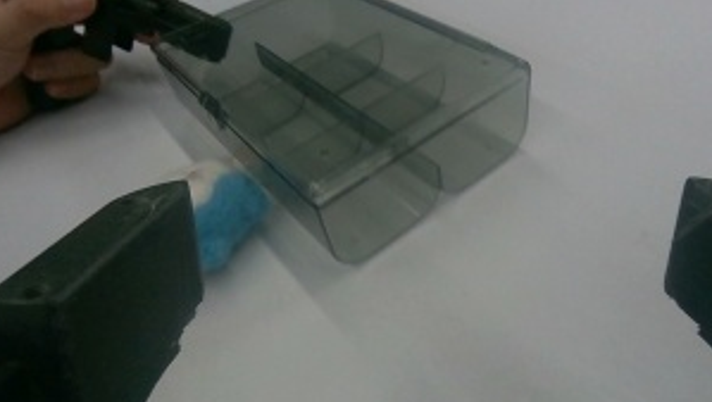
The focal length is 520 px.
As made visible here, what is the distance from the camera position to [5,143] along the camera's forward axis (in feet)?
1.185

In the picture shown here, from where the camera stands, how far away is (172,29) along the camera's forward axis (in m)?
0.325

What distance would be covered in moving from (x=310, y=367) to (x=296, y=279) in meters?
0.044

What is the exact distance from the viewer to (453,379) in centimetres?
18.7

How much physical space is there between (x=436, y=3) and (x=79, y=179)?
0.912 feet

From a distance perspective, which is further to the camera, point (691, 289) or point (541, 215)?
point (541, 215)

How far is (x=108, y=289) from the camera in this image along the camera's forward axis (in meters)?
0.070

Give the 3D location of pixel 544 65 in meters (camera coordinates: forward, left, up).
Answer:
(0.315, -0.118, 0.085)

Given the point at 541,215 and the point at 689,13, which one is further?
the point at 689,13

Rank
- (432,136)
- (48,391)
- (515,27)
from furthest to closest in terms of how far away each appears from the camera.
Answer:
(515,27) > (432,136) > (48,391)

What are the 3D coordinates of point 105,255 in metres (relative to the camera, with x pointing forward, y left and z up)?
(0.070, 0.033, -0.007)

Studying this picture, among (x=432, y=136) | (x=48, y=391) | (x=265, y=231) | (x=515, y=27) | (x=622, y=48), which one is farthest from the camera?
(x=515, y=27)

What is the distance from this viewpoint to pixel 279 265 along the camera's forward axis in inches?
9.52

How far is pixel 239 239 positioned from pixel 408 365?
0.100m

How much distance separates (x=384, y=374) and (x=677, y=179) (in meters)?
0.164

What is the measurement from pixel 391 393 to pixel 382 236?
0.070 metres

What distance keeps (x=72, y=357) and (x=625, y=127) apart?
0.272 meters

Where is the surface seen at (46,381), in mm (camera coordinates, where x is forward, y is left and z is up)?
(64, 37, -22)

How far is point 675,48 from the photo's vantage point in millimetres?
303

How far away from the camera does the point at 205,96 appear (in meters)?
0.263

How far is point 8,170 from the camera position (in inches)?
13.31

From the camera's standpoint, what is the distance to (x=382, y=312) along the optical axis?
0.214 m
